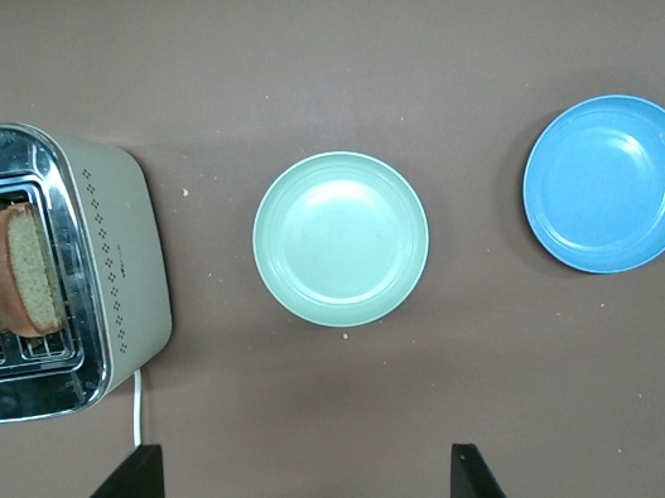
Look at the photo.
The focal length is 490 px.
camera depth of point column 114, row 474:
12.8 centimetres
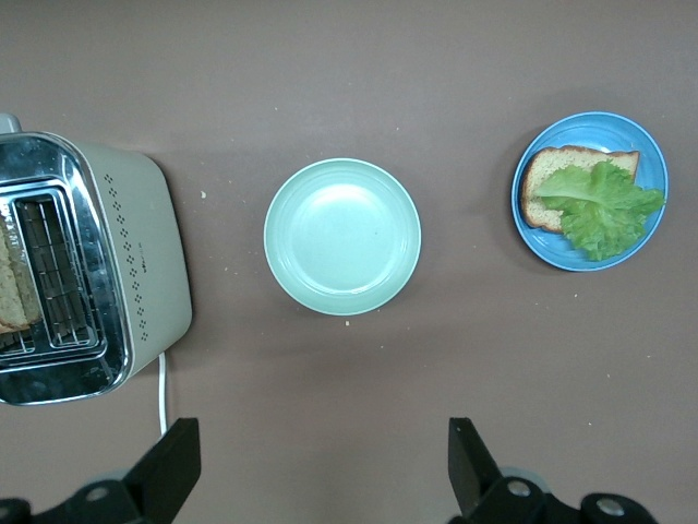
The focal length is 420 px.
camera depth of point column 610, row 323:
58.0 centimetres
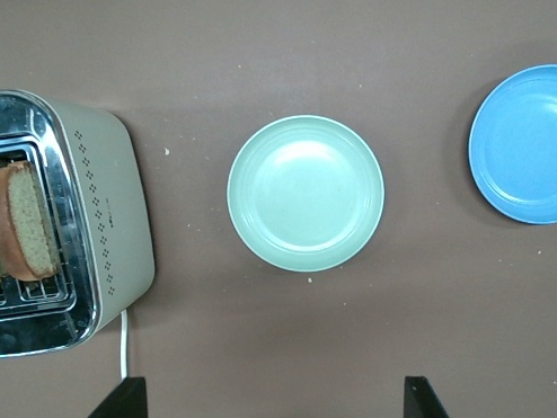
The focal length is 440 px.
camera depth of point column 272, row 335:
60.1 centimetres
